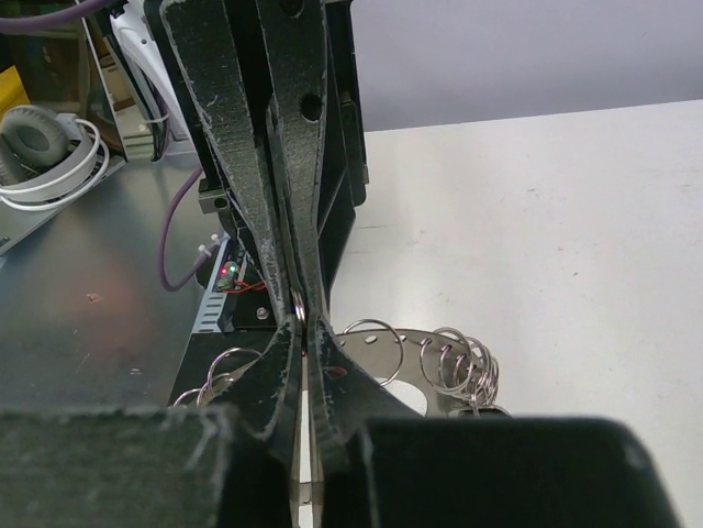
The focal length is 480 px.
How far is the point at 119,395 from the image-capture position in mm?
463

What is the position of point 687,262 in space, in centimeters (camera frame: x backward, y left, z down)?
(-48.8, -32.5, -0.1)

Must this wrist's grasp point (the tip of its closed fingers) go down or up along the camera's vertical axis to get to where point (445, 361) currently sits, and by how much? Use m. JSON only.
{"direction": "down", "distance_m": 0.067}

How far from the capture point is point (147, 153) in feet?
2.504

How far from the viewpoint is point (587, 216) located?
21.55 inches

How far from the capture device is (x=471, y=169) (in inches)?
24.71

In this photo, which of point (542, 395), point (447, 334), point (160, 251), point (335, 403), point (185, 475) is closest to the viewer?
point (185, 475)

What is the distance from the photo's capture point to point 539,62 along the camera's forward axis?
2.273 feet

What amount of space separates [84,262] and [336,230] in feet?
1.798

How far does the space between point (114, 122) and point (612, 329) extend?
72.9cm

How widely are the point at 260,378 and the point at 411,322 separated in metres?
0.397

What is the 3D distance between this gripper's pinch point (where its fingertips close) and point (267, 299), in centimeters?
38.2

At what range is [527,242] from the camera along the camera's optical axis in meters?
0.532

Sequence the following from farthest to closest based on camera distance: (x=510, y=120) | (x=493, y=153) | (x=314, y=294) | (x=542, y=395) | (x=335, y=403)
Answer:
(x=510, y=120) > (x=493, y=153) > (x=542, y=395) > (x=314, y=294) > (x=335, y=403)

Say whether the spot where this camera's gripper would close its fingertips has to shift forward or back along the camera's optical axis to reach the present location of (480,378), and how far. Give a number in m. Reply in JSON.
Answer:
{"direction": "forward", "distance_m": 0.266}

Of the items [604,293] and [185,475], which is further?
[604,293]

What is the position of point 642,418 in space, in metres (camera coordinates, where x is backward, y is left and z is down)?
(-0.391, -0.228, 0.122)

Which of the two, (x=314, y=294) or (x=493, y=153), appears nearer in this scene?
(x=314, y=294)

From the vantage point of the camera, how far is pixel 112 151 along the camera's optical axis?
743 millimetres

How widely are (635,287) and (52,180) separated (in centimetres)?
73.3

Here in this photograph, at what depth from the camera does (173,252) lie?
602mm

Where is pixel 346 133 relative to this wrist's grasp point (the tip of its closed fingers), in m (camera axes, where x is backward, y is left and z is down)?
(-0.045, -0.012, -0.072)

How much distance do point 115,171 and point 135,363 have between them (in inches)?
15.93

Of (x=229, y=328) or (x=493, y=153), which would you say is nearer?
(x=229, y=328)

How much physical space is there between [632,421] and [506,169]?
334mm

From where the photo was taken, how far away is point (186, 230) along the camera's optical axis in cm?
62.7

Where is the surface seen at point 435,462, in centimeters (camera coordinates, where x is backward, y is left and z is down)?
(-3.1, -0.5, 1.3)
